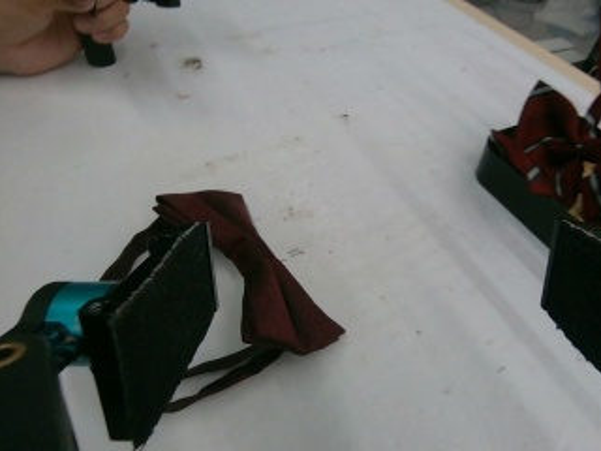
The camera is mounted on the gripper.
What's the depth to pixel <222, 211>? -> 24.2 cm
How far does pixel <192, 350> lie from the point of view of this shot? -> 9.2 cm
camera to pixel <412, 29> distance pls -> 45.3 cm
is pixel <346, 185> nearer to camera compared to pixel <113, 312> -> no
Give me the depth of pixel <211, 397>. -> 19.3 cm
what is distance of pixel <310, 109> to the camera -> 34.4 cm
